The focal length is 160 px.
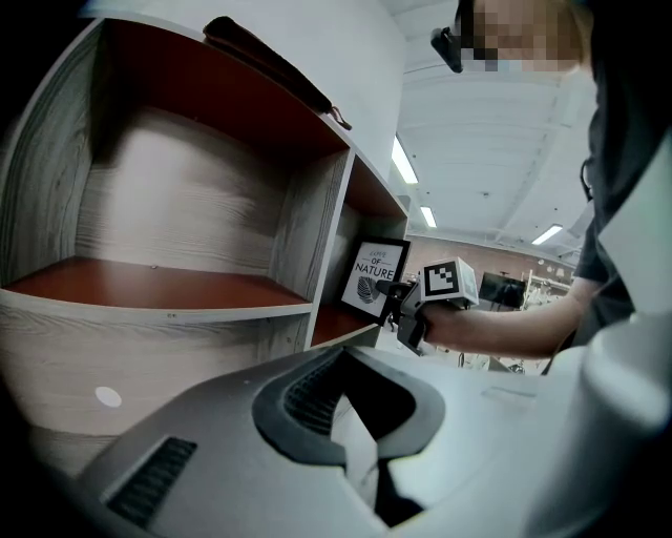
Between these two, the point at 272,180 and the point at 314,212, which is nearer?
the point at 314,212

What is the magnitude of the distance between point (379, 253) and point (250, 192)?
0.308m

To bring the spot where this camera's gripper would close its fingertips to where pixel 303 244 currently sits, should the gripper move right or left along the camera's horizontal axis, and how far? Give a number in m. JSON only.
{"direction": "left", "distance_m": 0.055}

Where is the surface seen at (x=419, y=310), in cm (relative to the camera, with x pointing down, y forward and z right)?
(6.9, 23.7, 13.1)

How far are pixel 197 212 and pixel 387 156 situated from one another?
60.5 centimetres

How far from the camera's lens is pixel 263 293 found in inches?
6.98

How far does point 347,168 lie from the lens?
0.180 metres

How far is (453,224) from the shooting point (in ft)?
13.099

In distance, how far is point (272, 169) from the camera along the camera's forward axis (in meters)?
0.230

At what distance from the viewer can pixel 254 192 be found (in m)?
0.220

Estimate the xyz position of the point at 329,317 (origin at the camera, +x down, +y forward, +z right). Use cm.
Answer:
(10.5, 32.3, -2.0)

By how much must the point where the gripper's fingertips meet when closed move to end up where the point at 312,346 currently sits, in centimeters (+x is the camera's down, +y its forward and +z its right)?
(5.6, 9.6, -4.5)

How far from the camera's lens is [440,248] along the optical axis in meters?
4.730

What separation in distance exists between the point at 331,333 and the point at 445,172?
10.389 feet

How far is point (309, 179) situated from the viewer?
0.221 meters

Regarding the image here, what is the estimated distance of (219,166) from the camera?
6.75 inches

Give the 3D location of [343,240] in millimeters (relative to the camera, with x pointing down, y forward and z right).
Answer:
(-73, 411, 14)

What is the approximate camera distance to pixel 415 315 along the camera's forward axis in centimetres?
24.2

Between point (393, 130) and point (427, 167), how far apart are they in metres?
2.425

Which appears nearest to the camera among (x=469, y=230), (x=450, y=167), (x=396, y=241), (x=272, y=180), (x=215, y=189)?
(x=215, y=189)

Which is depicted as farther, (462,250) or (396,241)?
(462,250)

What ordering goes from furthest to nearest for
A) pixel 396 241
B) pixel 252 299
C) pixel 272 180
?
pixel 396 241
pixel 272 180
pixel 252 299

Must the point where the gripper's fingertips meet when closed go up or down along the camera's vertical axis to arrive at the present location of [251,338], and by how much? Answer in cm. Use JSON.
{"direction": "down", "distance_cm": 8.1}

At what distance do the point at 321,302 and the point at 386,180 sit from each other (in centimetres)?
48.2

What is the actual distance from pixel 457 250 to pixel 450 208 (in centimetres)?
187.0

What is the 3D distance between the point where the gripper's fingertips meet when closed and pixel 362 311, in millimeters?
269

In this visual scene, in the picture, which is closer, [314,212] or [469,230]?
[314,212]
